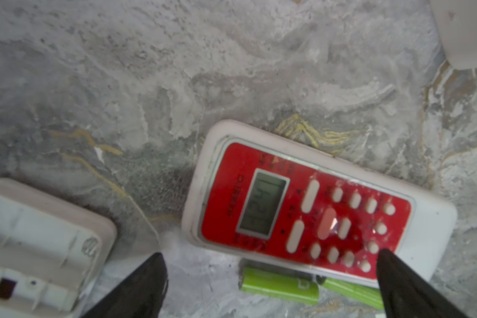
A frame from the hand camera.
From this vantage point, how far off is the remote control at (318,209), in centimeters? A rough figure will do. Estimated at 10 centimeters.
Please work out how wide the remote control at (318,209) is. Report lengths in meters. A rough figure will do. Best guess: 0.05 meters.
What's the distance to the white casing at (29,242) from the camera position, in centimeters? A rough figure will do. Estimated at 9 centimeters.
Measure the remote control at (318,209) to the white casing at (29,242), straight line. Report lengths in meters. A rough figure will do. About 0.13 meters apart.
